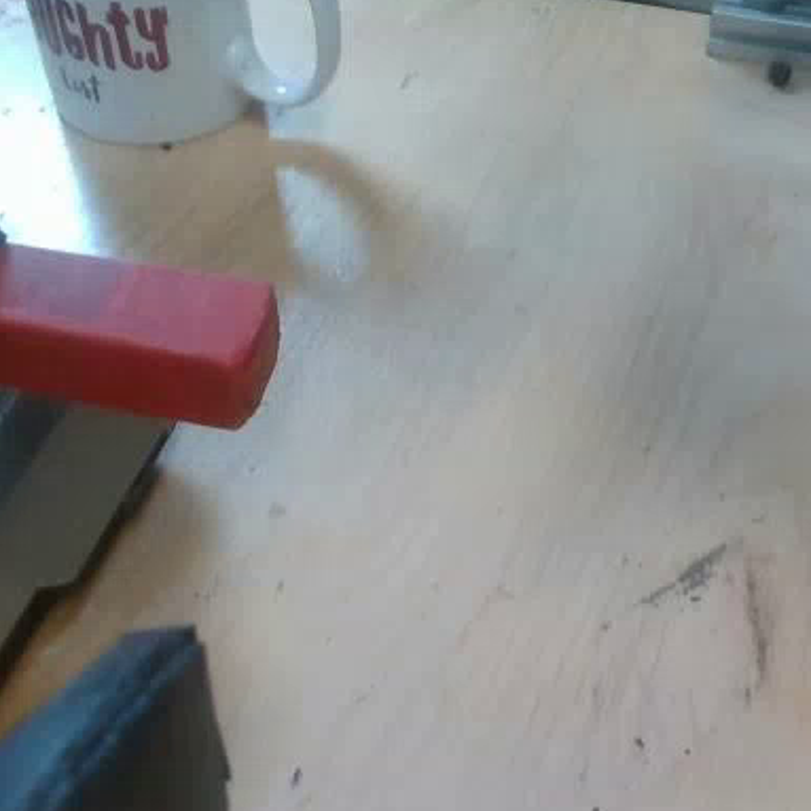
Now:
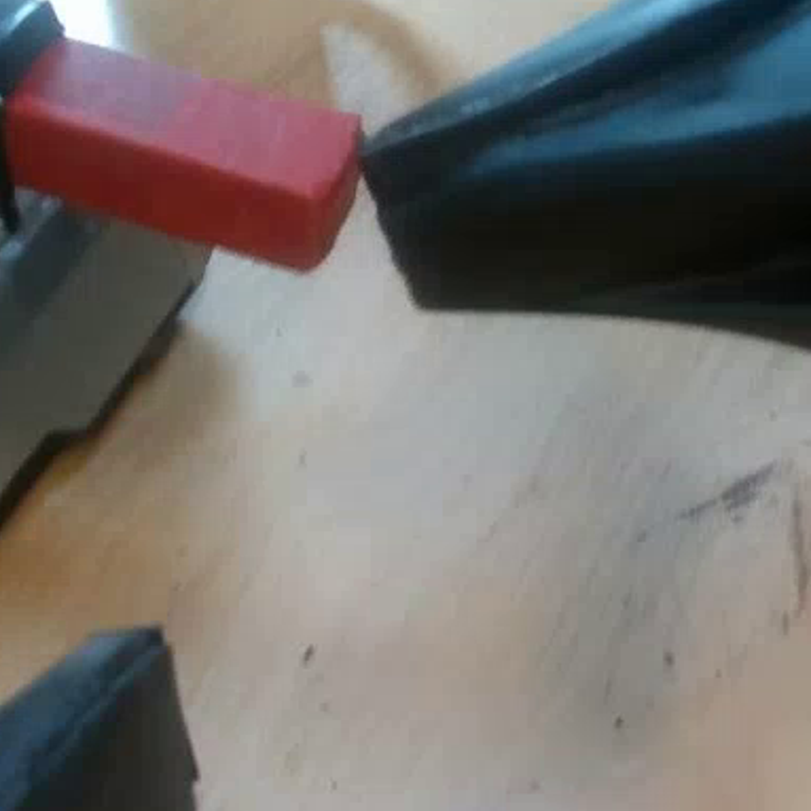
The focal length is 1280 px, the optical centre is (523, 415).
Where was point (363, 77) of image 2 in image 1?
[315, 215]
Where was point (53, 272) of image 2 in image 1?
[30, 437]
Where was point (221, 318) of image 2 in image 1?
[198, 460]
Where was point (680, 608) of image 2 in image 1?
[647, 693]
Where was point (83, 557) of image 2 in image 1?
hidden
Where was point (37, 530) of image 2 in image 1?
[33, 680]
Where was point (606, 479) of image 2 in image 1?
[569, 575]
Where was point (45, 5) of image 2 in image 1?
out of view
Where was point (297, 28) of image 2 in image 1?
[251, 177]
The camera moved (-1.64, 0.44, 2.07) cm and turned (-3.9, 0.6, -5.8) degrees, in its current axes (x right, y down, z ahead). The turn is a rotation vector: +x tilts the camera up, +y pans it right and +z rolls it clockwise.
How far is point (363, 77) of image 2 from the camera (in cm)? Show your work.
Same point in image 1: (315, 215)
Lens distortion: small
With the camera's turn undone = (315, 215) rotated by (3.9, -0.6, 5.8) degrees = (324, 103)
Shift in x = 324 − 363 = -39 px
Pixels from centre = 324 − 523 = -199 px
Depth = (focal length × move right − pixels from centre × move ahead) / shift = (1280 × (-1.64) − (-199) × 2.07) / (-39) = (-2099.2 − (-411.93)) / (-39) = -1687.27 / (-39) = 43.3 cm
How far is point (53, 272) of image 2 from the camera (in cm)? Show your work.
Same point in image 1: (30, 437)
Lens distortion: small
With the camera's turn undone = (30, 437) rotated by (3.9, -0.6, 5.8) degrees = (18, 299)
Shift in x = 18 − 53 = -35 px
Pixels from centre = 18 − 523 = -505 px
Depth = (focal length × move right − pixels from centre × move ahead) / shift = (1280 × (-1.64) − (-505) × 2.07) / (-35) = (-2099.2 − (-1045.35)) / (-35) = -1053.85 / (-35) = 30.1 cm
